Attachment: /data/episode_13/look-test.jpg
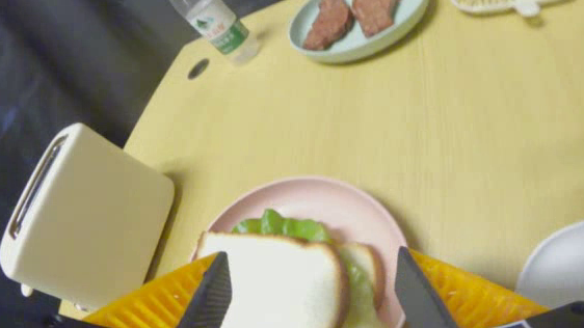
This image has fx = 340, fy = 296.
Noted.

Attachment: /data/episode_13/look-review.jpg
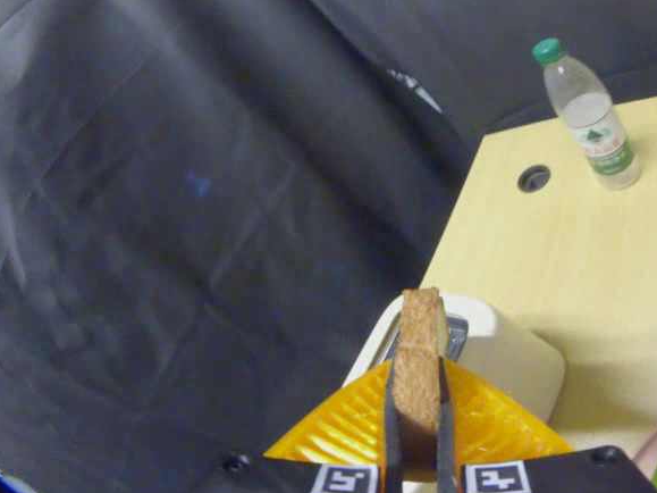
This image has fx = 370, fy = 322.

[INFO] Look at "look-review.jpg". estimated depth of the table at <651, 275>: 26.7 cm.
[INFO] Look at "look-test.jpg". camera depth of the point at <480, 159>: 23.7 cm.
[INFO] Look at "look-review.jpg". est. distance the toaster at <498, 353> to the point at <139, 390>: 68.7 cm.
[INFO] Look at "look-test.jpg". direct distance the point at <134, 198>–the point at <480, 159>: 36.3 cm.
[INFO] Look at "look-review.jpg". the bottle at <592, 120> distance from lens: 29.2 cm.
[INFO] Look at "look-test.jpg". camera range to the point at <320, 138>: 35.0 cm.
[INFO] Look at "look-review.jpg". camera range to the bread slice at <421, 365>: 11.9 cm.
